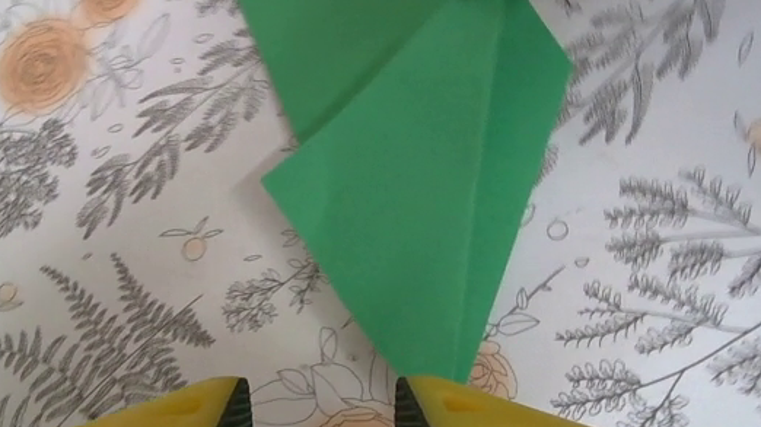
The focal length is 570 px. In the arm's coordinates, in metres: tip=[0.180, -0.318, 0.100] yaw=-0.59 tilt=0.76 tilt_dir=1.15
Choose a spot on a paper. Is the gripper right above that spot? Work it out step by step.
Paper: at (410, 134)
Where the gripper would land: (368, 384)
Offset right in the image: about 0.017 m
Offset up in the image: about 0.064 m
Image right, in the arm's axes = (cos(yaw), sin(yaw)) = (cos(-0.59), sin(-0.59)) = (0.831, -0.556)
Image up, in the arm's axes = (-sin(yaw), cos(yaw)) = (0.556, 0.831)
Move = offset right * image right + offset up * image up = 0.017 * (0.831, -0.556) + 0.064 * (0.556, 0.831) = (0.050, 0.044) m
New position = tip + move = (0.180, -0.318) + (0.050, 0.044) = (0.230, -0.274) m
Distance to move = sqrt(0.050^2 + 0.044^2) = 0.067 m
Lined up (within 0.02 m)? 0.067 >= 0.02, so no
